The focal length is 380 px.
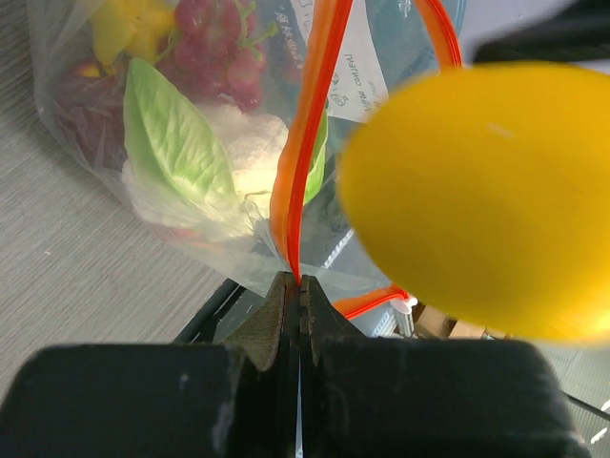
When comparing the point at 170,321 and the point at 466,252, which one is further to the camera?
the point at 170,321

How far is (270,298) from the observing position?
0.360 feet

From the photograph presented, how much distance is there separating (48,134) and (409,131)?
0.28 meters

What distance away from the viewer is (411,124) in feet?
0.29

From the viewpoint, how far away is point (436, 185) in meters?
0.09

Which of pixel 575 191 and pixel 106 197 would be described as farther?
pixel 106 197

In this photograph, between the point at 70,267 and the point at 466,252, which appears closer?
the point at 466,252

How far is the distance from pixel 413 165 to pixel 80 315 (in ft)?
1.11

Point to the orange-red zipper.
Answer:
[303, 153]

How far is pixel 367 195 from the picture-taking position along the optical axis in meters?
0.10

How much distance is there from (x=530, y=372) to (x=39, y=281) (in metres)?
0.35

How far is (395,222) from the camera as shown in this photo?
0.10 m

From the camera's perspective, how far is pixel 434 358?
0.03 meters

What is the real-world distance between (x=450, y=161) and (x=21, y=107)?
286 millimetres

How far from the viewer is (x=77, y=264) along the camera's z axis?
31.1cm

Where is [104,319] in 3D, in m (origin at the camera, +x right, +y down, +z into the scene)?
(-0.187, 0.082, 0.345)

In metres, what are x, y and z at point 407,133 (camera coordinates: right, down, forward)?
(0.024, -0.024, 0.090)

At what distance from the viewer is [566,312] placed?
0.264 ft
